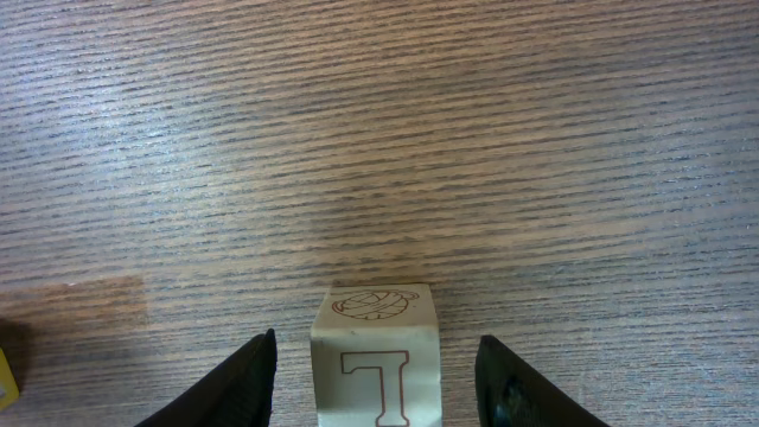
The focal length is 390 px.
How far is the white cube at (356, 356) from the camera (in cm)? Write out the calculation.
True size: about 2.8 cm
Edge pixels: (312, 358), (439, 355)
Size in pixels = sqrt((439 - 312)^2 + (358 - 355)^2) = 127 px
Depth = focal length * true size / size in pixels = 390 * 2.8 / 127 = 8.6 cm
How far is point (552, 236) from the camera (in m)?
0.113
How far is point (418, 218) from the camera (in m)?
0.113
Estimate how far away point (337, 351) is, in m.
0.086
